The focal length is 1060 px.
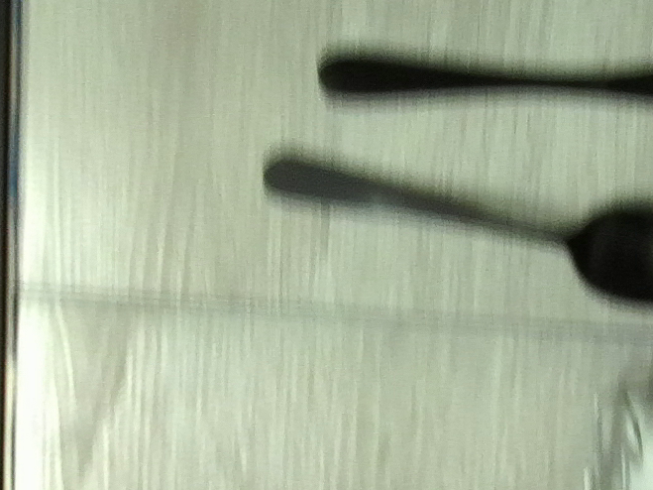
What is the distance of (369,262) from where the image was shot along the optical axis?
1.500 feet

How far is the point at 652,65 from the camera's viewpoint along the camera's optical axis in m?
0.431

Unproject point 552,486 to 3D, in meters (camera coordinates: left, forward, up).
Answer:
(-0.098, 0.457, -0.106)

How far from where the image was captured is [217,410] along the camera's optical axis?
47.3cm

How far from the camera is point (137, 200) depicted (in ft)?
1.534

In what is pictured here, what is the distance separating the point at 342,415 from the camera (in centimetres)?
46.6

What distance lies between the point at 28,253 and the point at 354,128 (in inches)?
5.69

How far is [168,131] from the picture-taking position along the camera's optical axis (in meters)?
0.463

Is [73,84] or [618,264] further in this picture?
[73,84]

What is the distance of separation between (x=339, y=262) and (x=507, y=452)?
11.0 cm

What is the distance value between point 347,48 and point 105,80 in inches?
3.88

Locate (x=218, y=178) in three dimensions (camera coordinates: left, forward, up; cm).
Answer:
(4.3, 46.2, 2.8)

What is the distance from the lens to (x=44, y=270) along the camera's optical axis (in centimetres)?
47.7

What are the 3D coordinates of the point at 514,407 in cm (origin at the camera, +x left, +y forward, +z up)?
(-8.1, 45.6, -7.0)

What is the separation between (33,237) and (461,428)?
19.5cm

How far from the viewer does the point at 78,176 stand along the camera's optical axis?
47.0 cm

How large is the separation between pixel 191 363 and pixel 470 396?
0.119 metres

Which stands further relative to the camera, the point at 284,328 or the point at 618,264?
the point at 284,328

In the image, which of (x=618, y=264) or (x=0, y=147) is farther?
(x=0, y=147)

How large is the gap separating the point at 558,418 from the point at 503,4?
17.7cm

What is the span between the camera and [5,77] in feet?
1.542
